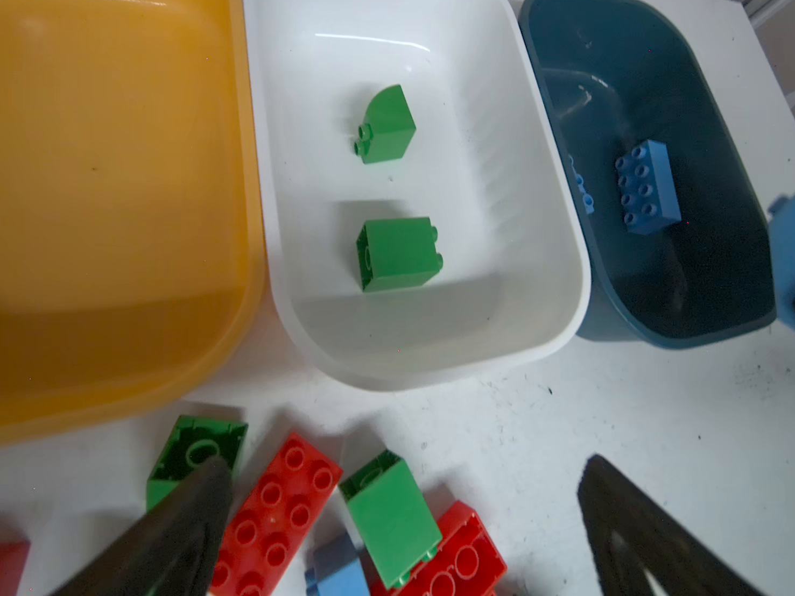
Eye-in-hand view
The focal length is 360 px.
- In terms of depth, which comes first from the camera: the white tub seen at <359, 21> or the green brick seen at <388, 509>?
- The green brick
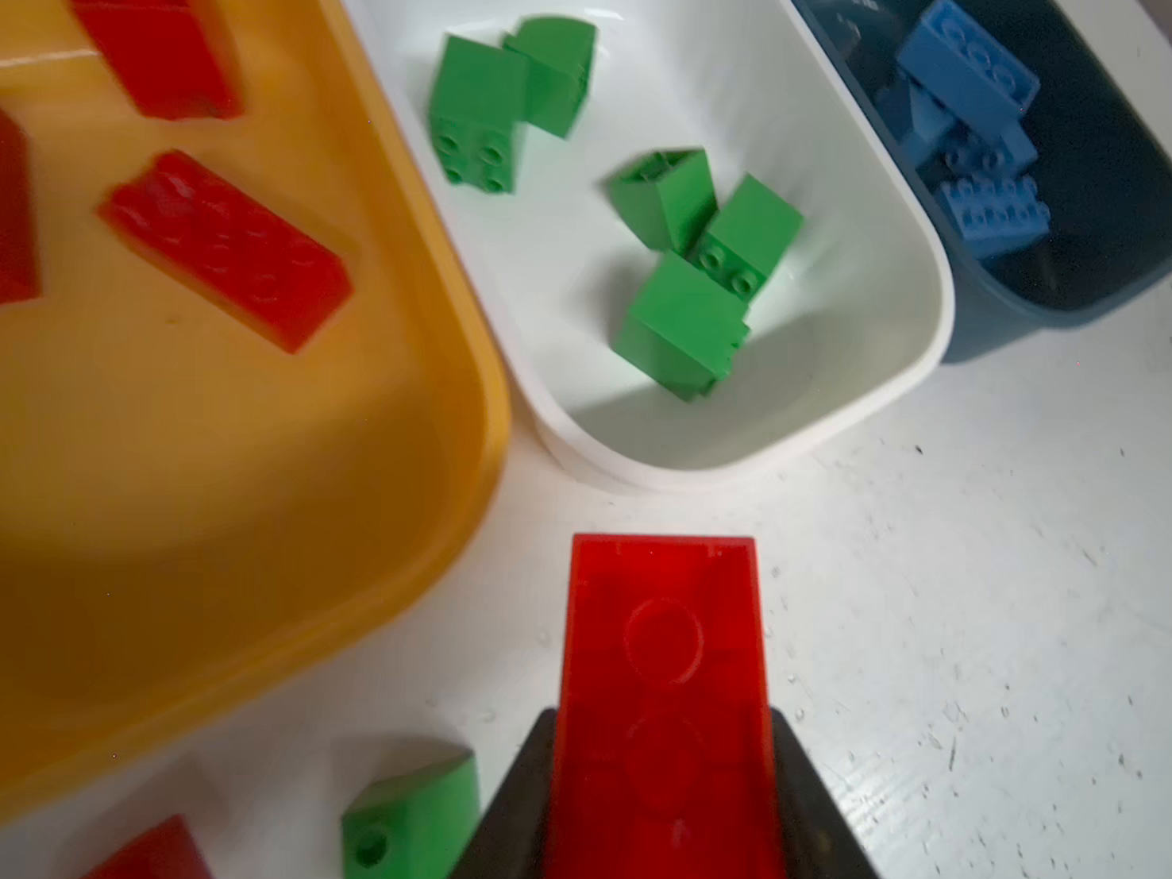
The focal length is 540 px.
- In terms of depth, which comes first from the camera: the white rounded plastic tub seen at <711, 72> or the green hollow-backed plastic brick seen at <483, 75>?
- The green hollow-backed plastic brick
